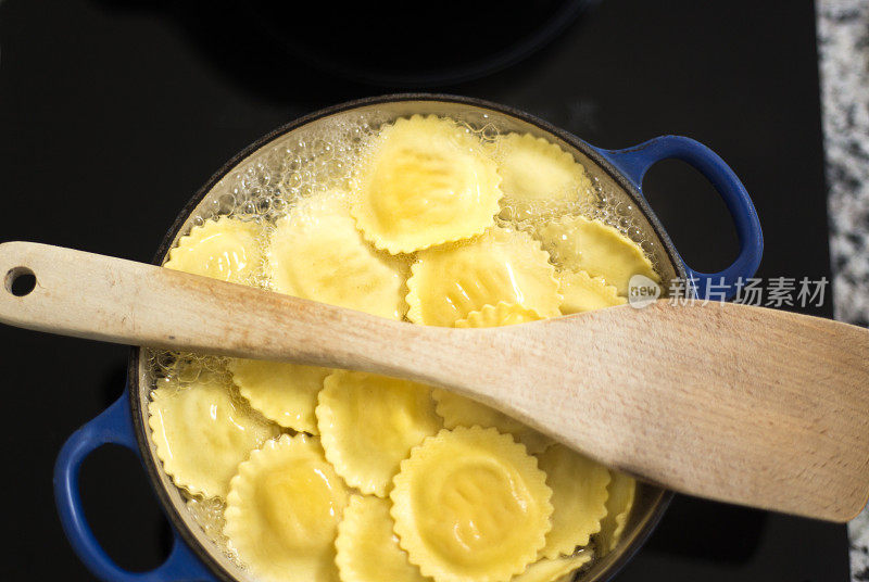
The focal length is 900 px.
How far apart, point to point, are the yellow pasta located at (x=481, y=278) and the blue pot handle located at (x=723, y=188)?
[A] 4 inches [B] 7 inches [C] 29 inches [D] 15 inches
Answer: [A] 4 inches
Measure how far pixel (x=381, y=163) and pixel (x=784, y=458) are from each other.
[A] 14 inches [B] 7 inches
Answer: [B] 7 inches
distance from camera to the yellow pasta located at (x=481, y=278)?
[A] 7 inches [B] 14 inches [C] 4 inches
Answer: [B] 14 inches
distance from camera to the blue pot handle located at (x=723, y=188)?
[A] 28 inches [B] 58 inches [C] 13 inches
Answer: [C] 13 inches
Tell me the distance between the camera and pixel (x=385, y=226).
[A] 5 inches [B] 10 inches [C] 14 inches [D] 7 inches
Answer: [C] 14 inches
